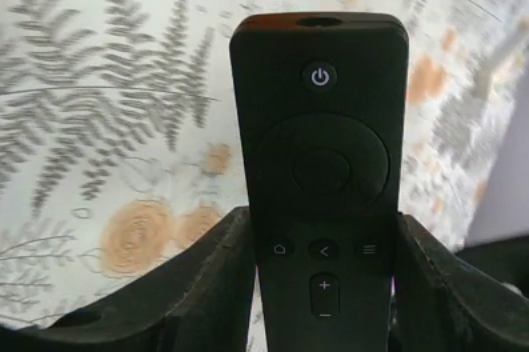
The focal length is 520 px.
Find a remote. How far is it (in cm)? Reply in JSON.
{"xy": [317, 79], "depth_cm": 11.7}
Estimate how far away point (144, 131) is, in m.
0.231
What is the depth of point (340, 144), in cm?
12.6
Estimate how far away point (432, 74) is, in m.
0.478
